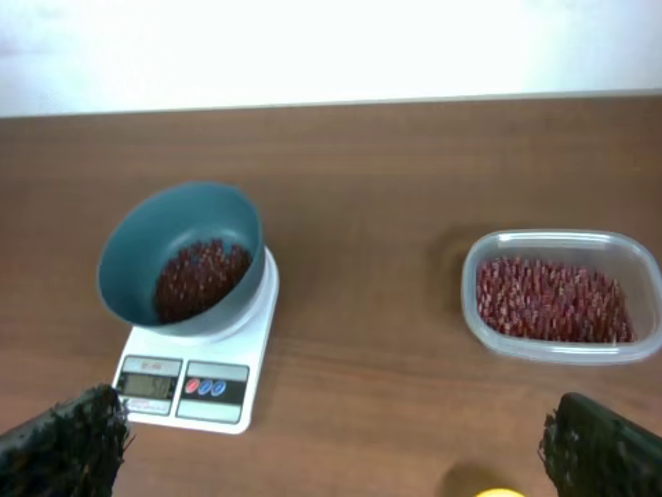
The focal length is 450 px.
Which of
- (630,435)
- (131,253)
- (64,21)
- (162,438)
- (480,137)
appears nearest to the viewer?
(630,435)

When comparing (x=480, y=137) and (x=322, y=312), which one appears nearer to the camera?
(x=322, y=312)

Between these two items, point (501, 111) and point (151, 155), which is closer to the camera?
point (501, 111)

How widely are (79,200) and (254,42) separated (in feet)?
1.127

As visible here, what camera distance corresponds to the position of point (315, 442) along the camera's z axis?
0.415m

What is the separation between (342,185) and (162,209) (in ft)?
0.739

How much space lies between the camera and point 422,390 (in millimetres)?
424

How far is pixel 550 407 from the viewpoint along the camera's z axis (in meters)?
0.394

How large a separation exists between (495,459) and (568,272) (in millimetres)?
184

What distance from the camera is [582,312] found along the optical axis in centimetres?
40.5

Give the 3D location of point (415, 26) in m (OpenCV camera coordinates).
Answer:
(0.109, -0.282, 0.566)

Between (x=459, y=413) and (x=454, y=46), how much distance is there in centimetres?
45.1

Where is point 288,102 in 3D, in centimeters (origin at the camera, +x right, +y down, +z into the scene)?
(-6.5, -22.8, 70.1)

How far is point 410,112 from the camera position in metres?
0.645

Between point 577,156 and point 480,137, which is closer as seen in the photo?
point 577,156

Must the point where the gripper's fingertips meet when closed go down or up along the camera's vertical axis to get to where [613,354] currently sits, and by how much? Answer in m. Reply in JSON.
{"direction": "down", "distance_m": 0.047}

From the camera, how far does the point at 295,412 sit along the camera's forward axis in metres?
0.434

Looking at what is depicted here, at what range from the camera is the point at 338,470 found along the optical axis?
398 millimetres

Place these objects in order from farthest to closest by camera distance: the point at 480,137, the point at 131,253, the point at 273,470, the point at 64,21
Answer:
the point at 64,21 → the point at 480,137 → the point at 131,253 → the point at 273,470

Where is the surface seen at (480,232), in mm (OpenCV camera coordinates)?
(172, -18, 511)

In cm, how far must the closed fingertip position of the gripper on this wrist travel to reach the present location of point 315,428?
35.4

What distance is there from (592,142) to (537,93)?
0.111 metres

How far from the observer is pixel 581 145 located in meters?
0.557

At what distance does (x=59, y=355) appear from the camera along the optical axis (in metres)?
0.517

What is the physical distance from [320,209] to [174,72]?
337mm

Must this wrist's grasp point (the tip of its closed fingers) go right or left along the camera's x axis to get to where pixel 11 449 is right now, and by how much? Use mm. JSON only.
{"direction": "left", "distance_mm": 49}

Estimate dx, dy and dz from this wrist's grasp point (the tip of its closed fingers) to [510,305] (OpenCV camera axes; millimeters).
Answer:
(162, 17, 308)
